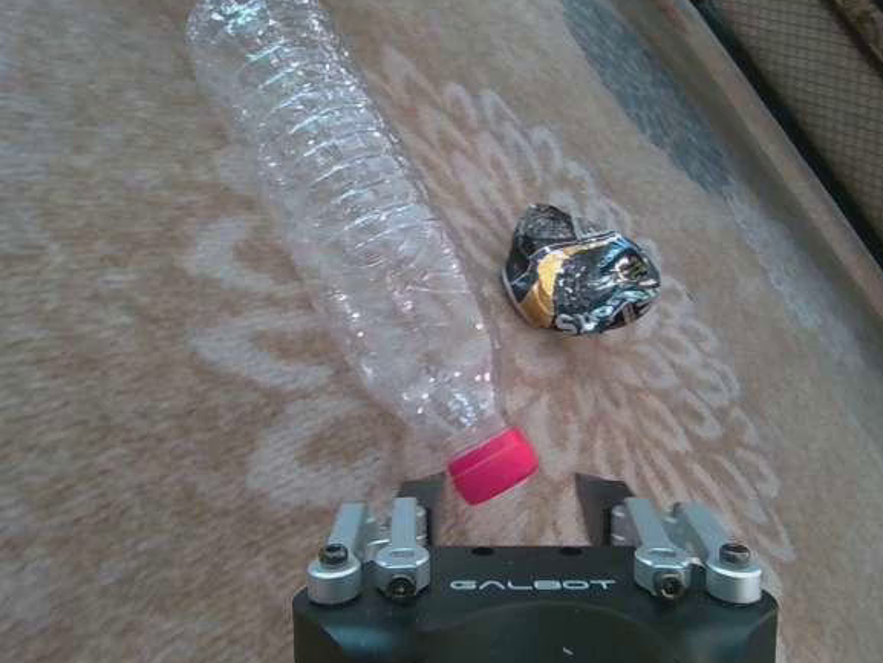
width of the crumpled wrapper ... 9 centimeters
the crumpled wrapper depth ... 35 centimeters
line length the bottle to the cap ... 10 centimeters
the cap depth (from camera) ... 20 centimeters
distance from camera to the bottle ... 21 centimeters
